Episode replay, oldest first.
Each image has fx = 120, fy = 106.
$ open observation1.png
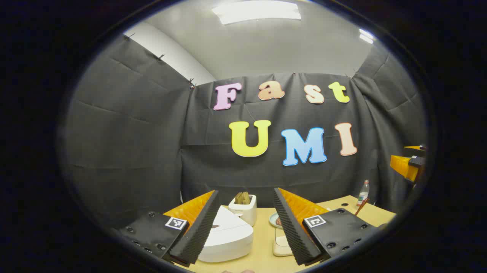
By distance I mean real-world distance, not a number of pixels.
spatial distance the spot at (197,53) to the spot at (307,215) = 323 cm
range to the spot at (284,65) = 220 cm
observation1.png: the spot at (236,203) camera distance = 59 cm
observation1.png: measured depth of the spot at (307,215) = 7 cm
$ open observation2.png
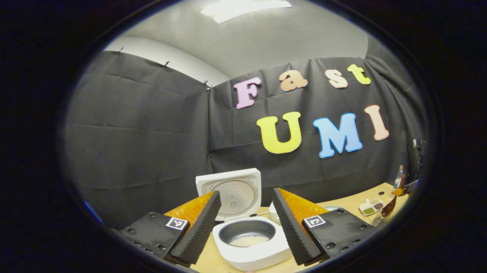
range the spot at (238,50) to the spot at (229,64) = 53 cm
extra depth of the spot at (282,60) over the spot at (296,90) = 136 cm
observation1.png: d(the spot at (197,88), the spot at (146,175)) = 125 cm
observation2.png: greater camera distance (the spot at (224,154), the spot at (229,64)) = The spot at (229,64)
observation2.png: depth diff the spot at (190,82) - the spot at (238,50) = -89 cm
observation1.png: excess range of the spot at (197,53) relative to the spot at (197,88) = 66 cm
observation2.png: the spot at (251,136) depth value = 99 cm
